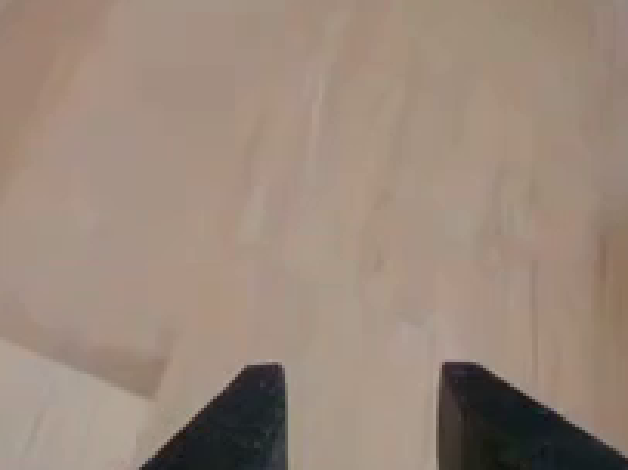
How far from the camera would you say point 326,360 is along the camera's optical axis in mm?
157

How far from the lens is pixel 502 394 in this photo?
3.96 inches

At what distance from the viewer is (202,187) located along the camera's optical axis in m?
0.164

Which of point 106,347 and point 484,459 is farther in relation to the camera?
point 106,347

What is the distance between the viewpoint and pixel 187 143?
16.8 cm

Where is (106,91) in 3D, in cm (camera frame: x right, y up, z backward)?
(-3.4, 2.4, -16.6)

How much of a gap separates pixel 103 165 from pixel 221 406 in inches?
2.84

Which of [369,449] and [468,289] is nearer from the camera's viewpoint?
[369,449]

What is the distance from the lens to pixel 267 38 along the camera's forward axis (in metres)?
0.189

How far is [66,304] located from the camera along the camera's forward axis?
143 mm

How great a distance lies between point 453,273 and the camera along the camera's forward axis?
17.8cm

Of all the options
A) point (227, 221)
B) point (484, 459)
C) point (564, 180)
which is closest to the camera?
point (484, 459)

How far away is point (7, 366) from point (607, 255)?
0.118 m

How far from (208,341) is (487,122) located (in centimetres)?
8.3

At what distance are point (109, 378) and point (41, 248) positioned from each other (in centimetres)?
2.2

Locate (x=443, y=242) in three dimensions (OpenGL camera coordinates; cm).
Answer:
(2.3, -0.1, -18.2)

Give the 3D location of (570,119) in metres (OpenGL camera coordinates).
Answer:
(0.054, 0.025, -0.216)

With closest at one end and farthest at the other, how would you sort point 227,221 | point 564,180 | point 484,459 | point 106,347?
point 484,459 < point 106,347 < point 227,221 < point 564,180

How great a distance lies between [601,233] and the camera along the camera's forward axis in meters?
0.201

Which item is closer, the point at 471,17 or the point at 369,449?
the point at 369,449

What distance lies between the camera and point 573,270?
0.632ft

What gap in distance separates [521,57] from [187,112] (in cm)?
8.4
